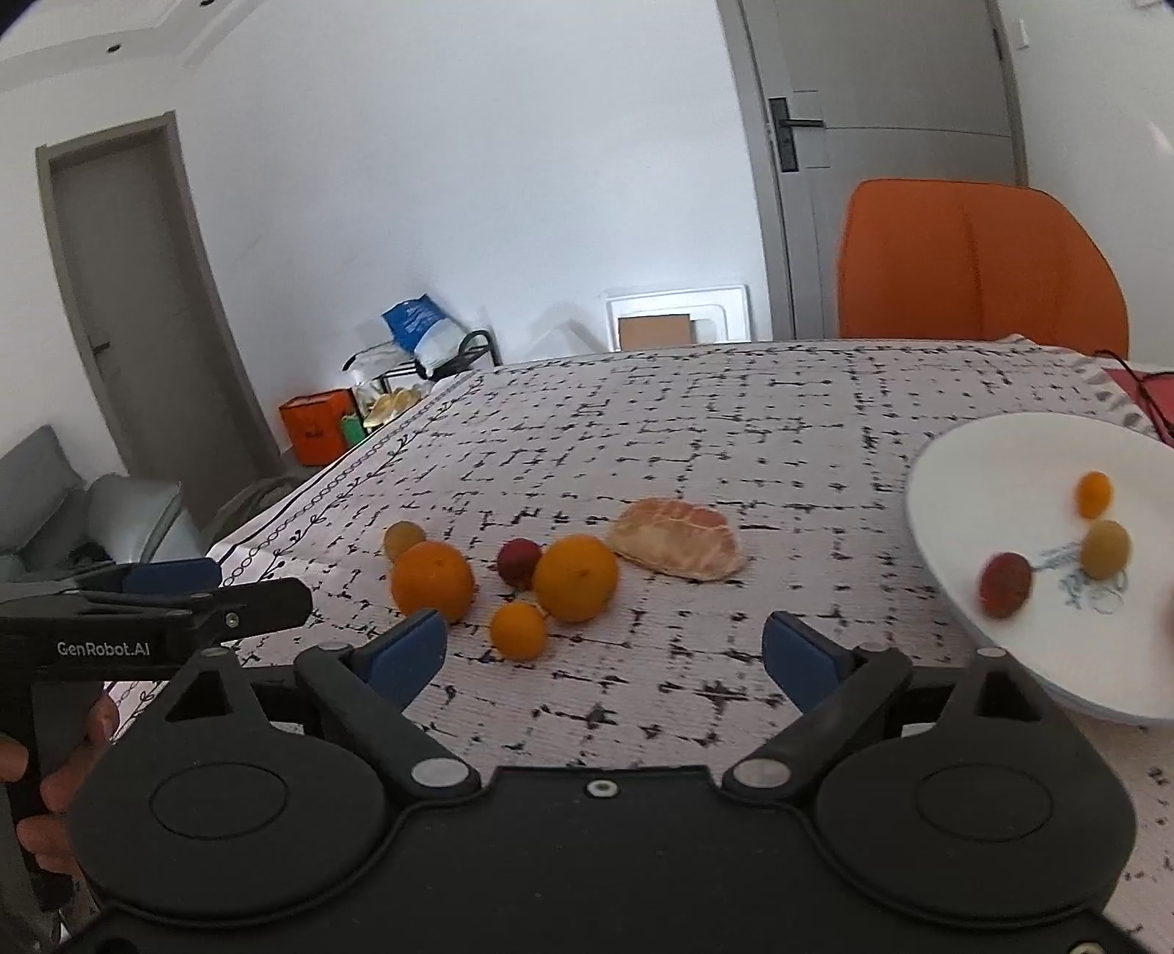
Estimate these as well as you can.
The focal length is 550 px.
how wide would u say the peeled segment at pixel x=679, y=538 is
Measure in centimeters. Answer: Maybe 3.6 centimeters.
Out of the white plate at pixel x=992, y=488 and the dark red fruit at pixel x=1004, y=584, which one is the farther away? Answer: The white plate, I'd say.
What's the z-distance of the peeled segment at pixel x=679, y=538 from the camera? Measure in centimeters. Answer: I'd say 25.8 centimeters.
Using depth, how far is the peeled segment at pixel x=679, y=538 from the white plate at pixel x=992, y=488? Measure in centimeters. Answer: approx 16.5 centimeters
